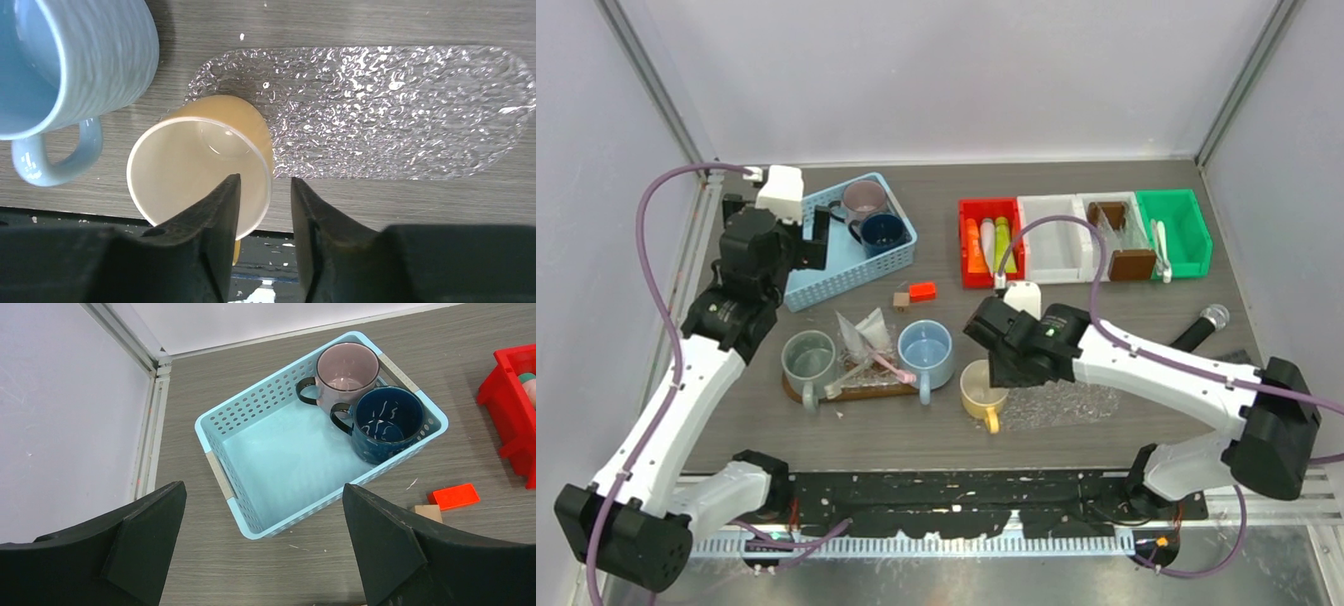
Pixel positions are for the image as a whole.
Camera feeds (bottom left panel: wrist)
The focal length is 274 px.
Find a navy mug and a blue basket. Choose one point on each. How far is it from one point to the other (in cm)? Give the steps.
Navy mug: pixel (385, 420), depth ≈ 42.1 cm
Blue basket: pixel (253, 404), depth ≈ 45.0 cm
Offset in the image plane ≈ 20.8 cm
Depth offset = 45.0 - 42.1 = 2.9 cm
Distance = sqrt(offset in the image plane^2 + depth offset^2) = sqrt(20.8^2 + 2.9^2) = 21.0 cm
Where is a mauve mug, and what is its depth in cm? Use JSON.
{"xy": [346, 366], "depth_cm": 43.0}
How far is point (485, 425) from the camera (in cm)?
40.5
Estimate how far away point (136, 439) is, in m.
0.588
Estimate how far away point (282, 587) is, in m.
0.383
